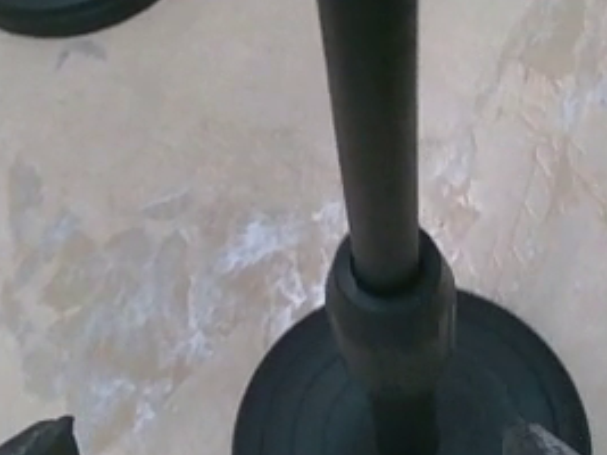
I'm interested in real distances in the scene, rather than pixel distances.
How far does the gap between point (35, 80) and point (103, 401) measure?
0.440 feet

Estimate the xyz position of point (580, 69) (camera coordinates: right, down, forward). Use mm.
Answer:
(101, -57, 353)

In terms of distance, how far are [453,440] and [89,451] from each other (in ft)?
0.387

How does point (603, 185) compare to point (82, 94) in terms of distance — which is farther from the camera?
point (82, 94)

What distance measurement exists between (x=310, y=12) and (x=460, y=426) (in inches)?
6.82

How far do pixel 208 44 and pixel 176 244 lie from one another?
0.084m

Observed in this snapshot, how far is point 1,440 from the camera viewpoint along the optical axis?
1.060 feet

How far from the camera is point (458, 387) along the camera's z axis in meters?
0.298

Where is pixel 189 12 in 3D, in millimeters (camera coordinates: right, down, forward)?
(-44, -83, 388)

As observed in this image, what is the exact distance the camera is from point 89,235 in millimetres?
352

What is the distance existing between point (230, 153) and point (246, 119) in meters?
0.015

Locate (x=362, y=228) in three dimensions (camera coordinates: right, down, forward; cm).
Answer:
(0.9, 0.0, 15.0)

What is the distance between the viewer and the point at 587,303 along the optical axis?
1.034 ft

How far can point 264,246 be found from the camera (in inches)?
13.40

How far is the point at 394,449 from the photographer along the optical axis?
0.270 metres

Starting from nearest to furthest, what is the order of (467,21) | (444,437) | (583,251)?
(444,437) < (583,251) < (467,21)

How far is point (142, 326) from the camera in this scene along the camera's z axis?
0.334 m

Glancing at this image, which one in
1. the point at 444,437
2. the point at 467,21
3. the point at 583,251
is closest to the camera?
the point at 444,437

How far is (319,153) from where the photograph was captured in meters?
0.353

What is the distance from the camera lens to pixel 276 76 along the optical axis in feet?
1.215

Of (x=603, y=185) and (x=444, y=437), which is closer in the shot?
(x=444, y=437)

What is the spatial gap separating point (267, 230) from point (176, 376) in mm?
59

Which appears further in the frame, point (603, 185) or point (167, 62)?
point (167, 62)
